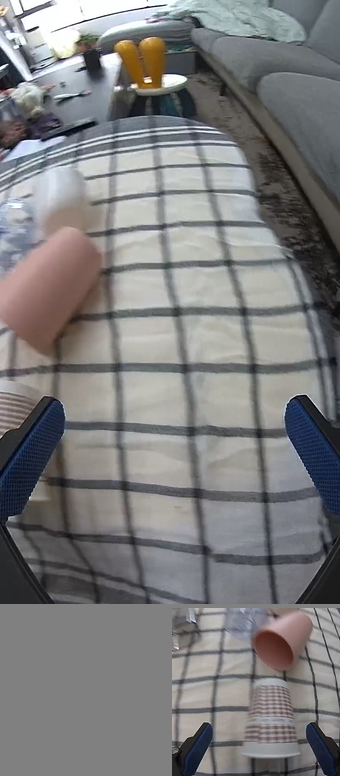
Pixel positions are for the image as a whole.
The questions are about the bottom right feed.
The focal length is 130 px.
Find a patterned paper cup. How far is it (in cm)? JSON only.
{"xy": [271, 716], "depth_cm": 13.9}
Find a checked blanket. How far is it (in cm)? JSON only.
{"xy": [176, 693], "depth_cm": 18.5}
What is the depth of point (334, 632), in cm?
28.9
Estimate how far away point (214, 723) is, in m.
0.183
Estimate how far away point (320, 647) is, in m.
0.260
